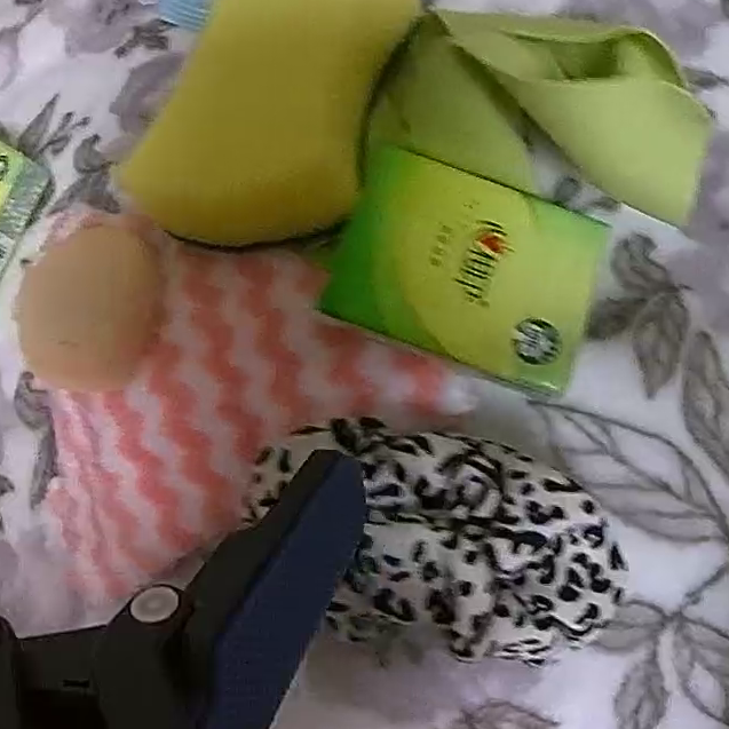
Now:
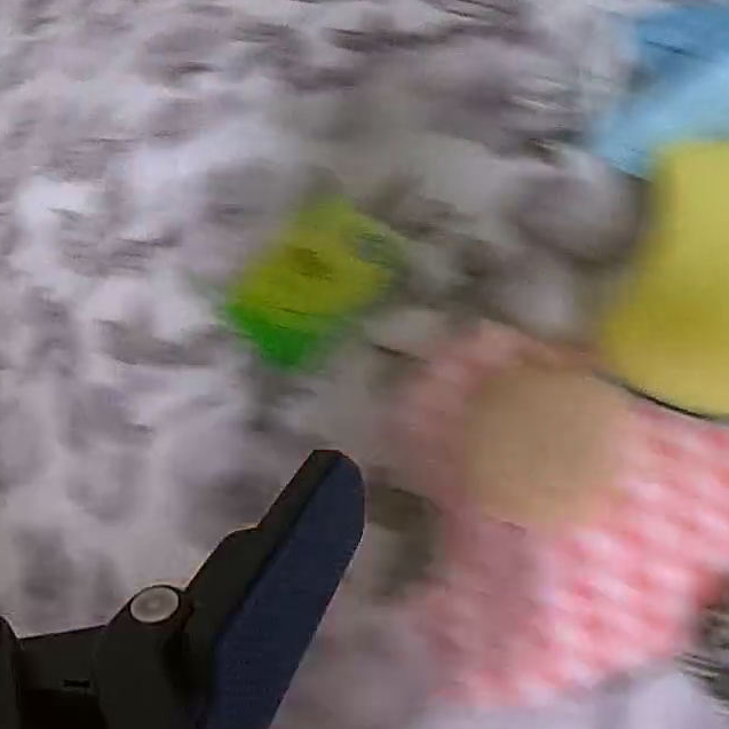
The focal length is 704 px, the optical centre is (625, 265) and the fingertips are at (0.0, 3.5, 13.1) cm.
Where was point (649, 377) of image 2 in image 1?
[165, 216]
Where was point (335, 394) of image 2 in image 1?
out of view
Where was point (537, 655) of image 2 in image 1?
[120, 530]
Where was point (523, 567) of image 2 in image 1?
[97, 438]
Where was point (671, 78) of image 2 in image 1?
out of view
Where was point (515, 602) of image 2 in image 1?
[99, 478]
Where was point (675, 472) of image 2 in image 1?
[208, 311]
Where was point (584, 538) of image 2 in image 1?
[137, 398]
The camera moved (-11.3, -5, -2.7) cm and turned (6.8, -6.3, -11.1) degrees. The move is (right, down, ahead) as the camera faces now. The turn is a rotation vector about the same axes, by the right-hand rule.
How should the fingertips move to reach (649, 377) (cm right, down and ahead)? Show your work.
In image 1: (165, 216)
Lens distortion: too large to triangulate
Depth by eye ≈ 20.9 cm
Right of the camera = (x − centre x) × depth / focal length = (649 − 625) × 20.9 / 704 = 0.7 cm
Down from the camera = (y − centre y) × depth / focal length = (377 − 265) × 20.9 / 704 = 3.3 cm
Offset = (right, down, depth) − fingertips = (0.7, 3.3, 20.9) − (0.0, 3.5, 13.1) = (0.7, -0.2, 7.8) cm
Would closing now pinch that exact spot? no
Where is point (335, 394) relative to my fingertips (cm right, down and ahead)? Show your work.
In image 1: out of view, so can't triangulate
Depth by eye ≈ 23.9 cm
Right of the camera ≈ -10.6 cm
Down from the camera ≈ 4.7 cm
Offset = (right, down, depth) − fingertips = (-10.6, 4.7, 23.9) − (0.0, 3.5, 13.1) = (-10.6, 1.2, 10.8) cm
Would closing now pinch that exact spot? no
